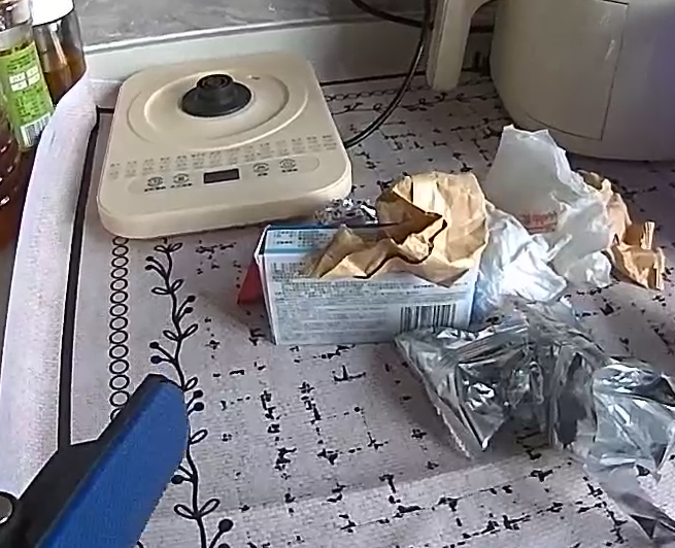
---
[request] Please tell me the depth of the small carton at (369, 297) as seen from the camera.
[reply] About 12.4 inches
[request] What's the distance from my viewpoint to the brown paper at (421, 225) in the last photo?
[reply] About 11.2 inches
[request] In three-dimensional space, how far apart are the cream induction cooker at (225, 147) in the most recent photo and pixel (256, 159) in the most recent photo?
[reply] About 1.1 inches
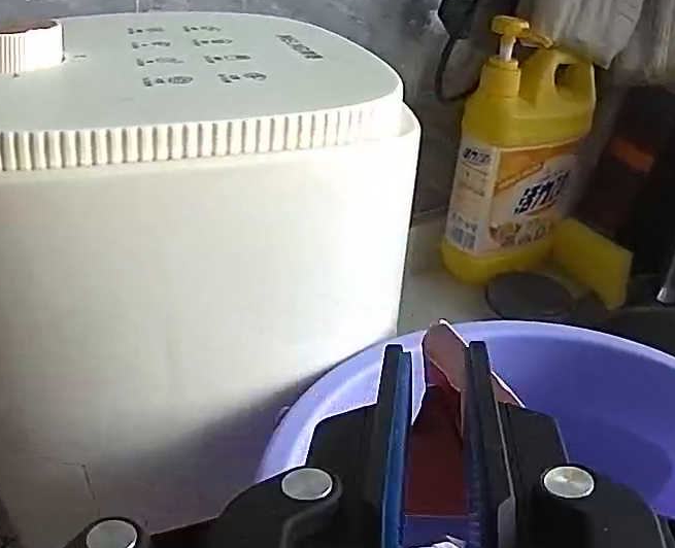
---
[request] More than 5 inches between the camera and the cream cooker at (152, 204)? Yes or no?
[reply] Yes
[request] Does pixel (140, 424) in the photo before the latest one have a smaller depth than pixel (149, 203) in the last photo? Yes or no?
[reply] Yes
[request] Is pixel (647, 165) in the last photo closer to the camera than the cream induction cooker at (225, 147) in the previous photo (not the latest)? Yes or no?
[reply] No
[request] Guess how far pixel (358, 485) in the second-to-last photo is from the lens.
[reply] About 10.9 inches
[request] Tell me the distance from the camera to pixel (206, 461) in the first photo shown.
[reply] About 11.3 inches
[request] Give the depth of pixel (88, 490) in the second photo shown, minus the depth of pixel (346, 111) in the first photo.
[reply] -12.1 inches
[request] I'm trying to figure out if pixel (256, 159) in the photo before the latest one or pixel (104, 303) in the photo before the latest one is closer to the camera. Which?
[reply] Pixel (104, 303) in the photo before the latest one
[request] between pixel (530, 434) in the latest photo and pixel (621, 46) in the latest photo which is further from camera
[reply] Pixel (621, 46) in the latest photo
